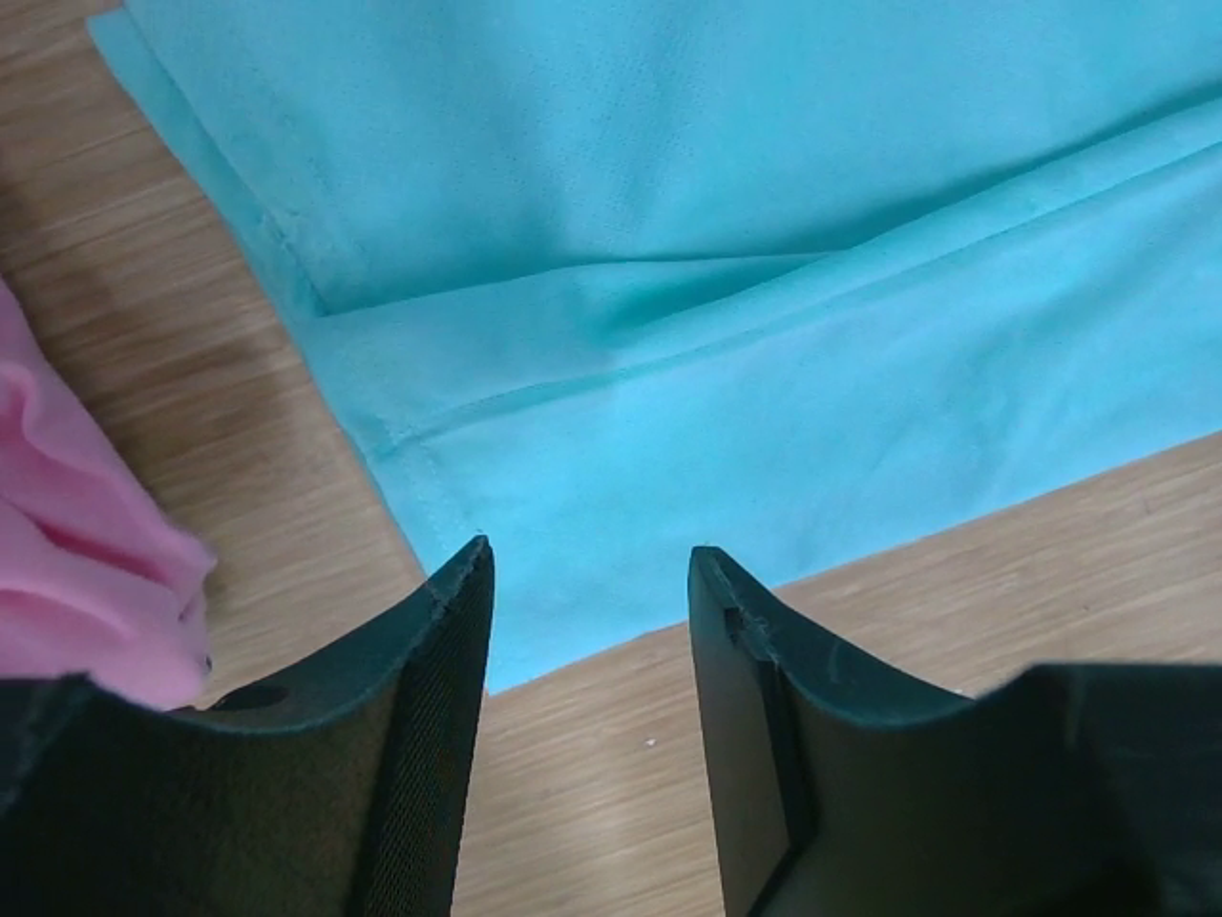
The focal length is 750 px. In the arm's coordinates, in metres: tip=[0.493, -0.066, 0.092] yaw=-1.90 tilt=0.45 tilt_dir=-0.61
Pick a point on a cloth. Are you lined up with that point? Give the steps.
Cloth: pixel (791, 285)
Spot straight below the gripper: (563, 418)
Error right in the image ≈ 0.061 m
Error up in the image ≈ 0.039 m
Image right, in the arm's axes = (cos(yaw), sin(yaw)) = (cos(-1.90), sin(-1.90)) = (-0.323, -0.946)
Image up, in the arm's axes = (-sin(yaw), cos(yaw)) = (0.946, -0.323)
Move = error right × image right + error up × image up = 0.061 × (-0.323, -0.946) + 0.039 × (0.946, -0.323) = (0.017, -0.070) m
New position = tip + move = (0.493, -0.066) + (0.017, -0.070) = (0.510, -0.136) m
Length of the move = √(0.017² + (-0.070)²) = 0.072 m
Lined up (within 0.02 m)? 0.072 ≥ 0.02, so no
